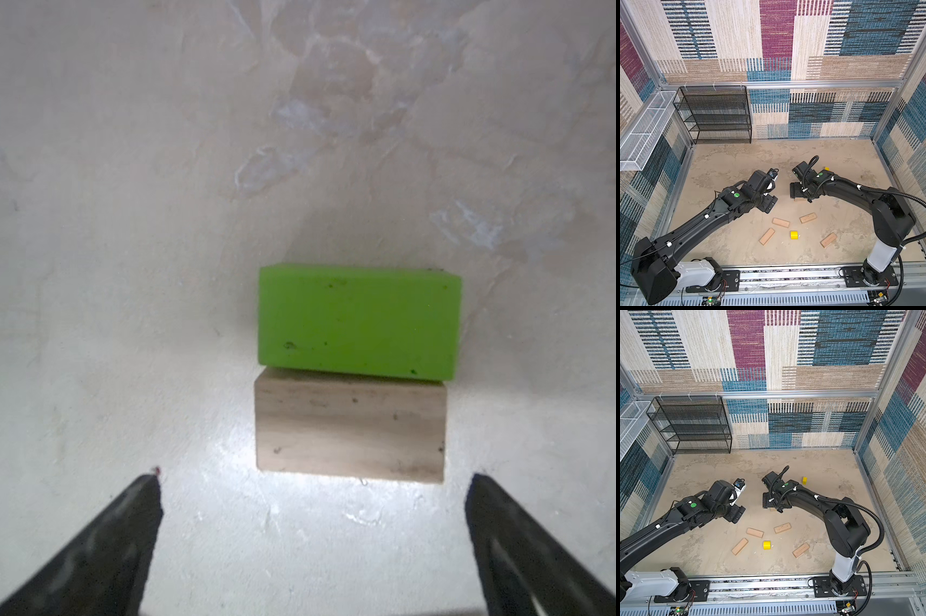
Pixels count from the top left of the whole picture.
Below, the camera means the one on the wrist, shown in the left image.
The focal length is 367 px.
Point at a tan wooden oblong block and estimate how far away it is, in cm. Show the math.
Position in the image: (349, 431)
Edge pixels: (255, 418), (445, 434)
Size in pixels = sqrt((445 - 255)^2 + (434 - 418)^2) = 191 px
Real size: about 5.9 cm
Distance = focal length * real size / size in pixels = 367 * 5.9 / 191 = 11.3 cm
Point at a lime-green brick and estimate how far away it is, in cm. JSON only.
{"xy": [357, 322], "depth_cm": 11.0}
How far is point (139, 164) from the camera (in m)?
0.145
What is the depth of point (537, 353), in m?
0.132
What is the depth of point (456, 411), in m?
0.139
